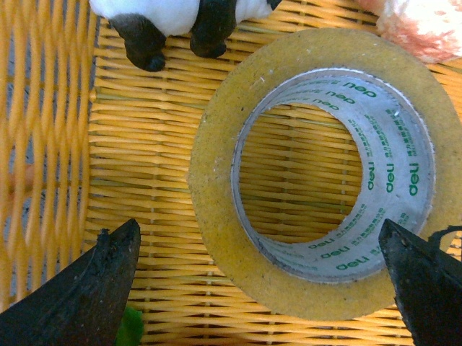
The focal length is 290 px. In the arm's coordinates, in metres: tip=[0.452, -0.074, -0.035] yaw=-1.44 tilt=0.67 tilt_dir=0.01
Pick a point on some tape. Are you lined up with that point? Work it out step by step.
Tape: at (214, 184)
Going straight down, the gripper lands at: (257, 228)
Error right in the picture: about -0.017 m
Error up in the picture: about 0.015 m
Picture right, in the arm's axes = (cos(yaw), sin(yaw)) = (cos(-1.44), sin(-1.44)) = (0.130, -0.991)
Picture up, in the arm's axes = (-sin(yaw), cos(yaw)) = (0.991, 0.130)
Move = error right * picture right + error up * picture up = -0.017 * (0.130, -0.991) + 0.015 * (0.991, 0.130) = (0.013, 0.019) m
Target = tip + move = (0.452, -0.074) + (0.013, 0.019) = (0.465, -0.055) m
Distance to move = sqrt(0.013^2 + 0.019^2) = 0.023 m
Lined up (within 0.02 m)? 0.023 >= 0.02, so no
